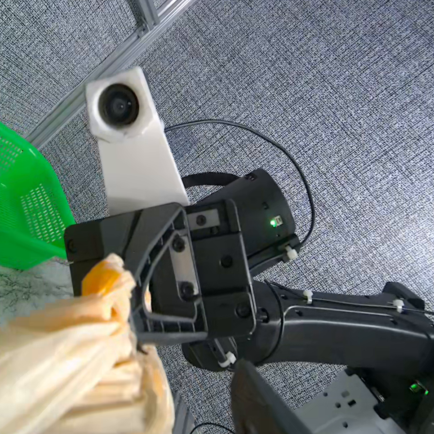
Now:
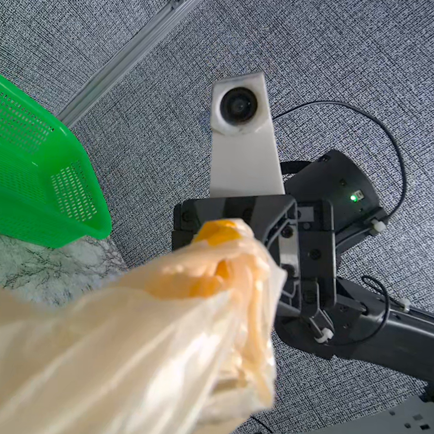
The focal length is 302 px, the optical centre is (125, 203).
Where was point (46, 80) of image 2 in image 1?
[16, 102]
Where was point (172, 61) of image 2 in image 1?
hidden
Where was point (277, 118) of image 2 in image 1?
[239, 139]
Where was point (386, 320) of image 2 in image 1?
moved
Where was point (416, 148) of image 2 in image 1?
[358, 167]
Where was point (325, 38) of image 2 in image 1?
[276, 68]
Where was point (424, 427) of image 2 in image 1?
moved
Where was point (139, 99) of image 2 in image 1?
hidden
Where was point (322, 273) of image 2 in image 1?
moved
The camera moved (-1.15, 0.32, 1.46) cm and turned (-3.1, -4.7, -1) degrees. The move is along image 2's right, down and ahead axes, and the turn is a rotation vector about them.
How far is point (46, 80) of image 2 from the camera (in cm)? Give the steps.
In image 1: (16, 102)
Lens distortion: small, but non-square pixels can throw off triangulation
Depth ≈ 72.6 cm
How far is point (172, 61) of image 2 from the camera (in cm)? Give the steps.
In image 1: hidden, so can't triangulate
Depth ≈ 76.2 cm
